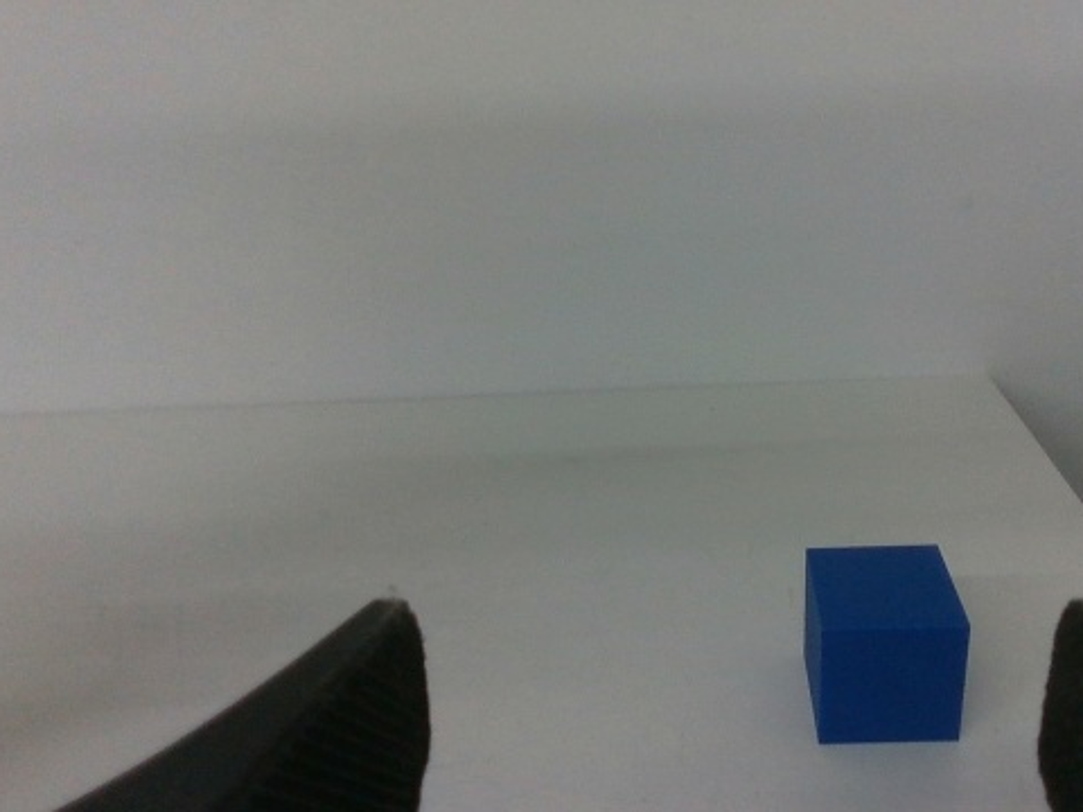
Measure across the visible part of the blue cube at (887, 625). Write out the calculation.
Real size ≈ 6.8 cm
Edge pixels: (887, 546), (887, 740)
Size in pixels = 740 - 546 = 194 px
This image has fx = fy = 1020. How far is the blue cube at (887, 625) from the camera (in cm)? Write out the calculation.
Depth = focal length * real size / size in pixels = 1020 * 6.8 / 194 = 35.8 cm
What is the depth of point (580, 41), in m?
0.57
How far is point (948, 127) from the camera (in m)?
0.59
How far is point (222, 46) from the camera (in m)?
0.57
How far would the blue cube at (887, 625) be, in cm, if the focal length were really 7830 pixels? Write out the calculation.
Depth = focal length * real size / size in pixels = 7830 * 6.8 / 194 = 274.5 cm
